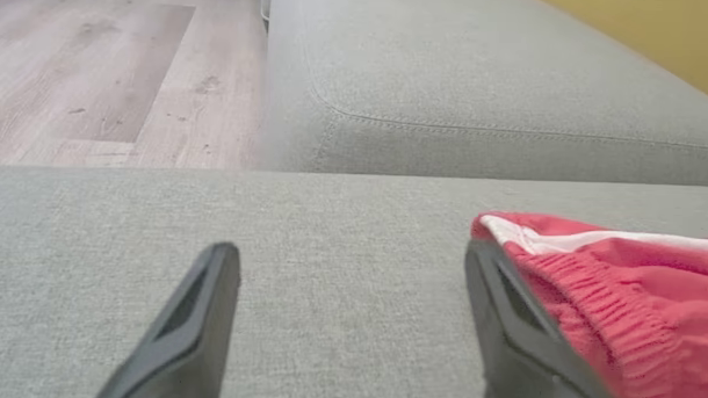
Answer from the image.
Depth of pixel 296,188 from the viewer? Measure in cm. It's about 32.9 cm away.
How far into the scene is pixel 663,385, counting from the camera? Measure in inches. Looks like 6.5 in.
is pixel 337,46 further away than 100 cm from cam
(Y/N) N
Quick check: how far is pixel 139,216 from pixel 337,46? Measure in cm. Roughly 44.7 cm.
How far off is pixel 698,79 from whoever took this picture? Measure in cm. 82.1 cm, roughly.
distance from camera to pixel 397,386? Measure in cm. Somewhere near 19.0 cm.
